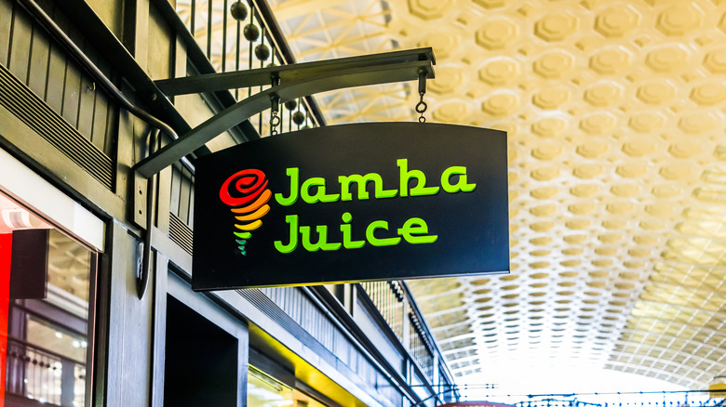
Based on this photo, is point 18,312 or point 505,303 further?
point 505,303

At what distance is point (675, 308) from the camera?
37.3 m

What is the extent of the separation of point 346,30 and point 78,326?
48.4 feet

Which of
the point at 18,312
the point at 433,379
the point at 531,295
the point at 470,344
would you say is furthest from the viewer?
the point at 470,344

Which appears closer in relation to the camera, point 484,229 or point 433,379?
point 484,229

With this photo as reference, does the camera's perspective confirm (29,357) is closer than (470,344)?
Yes

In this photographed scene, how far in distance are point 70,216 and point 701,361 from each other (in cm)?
4556

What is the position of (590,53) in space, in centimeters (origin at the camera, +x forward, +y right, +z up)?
(1809, 469, 310)

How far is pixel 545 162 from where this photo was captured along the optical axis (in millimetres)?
22922

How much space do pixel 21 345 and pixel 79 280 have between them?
0.59m

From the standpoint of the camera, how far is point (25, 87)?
3.43 m

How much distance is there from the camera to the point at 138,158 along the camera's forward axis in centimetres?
445

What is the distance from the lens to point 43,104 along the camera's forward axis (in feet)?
11.7

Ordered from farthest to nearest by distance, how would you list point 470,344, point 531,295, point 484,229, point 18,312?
point 470,344
point 531,295
point 484,229
point 18,312

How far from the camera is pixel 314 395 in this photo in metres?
9.12

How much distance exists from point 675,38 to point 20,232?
16365mm

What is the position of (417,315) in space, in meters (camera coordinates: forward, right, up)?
(18.81, 1.17, -2.41)

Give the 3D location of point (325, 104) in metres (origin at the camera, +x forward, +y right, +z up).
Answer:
(20.75, -0.89, 2.34)

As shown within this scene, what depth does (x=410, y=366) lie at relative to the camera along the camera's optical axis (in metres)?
15.5

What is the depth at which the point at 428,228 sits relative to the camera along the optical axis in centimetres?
396

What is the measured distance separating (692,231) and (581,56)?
1193cm

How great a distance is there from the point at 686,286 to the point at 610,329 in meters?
6.86

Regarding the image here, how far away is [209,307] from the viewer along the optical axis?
17.8 feet
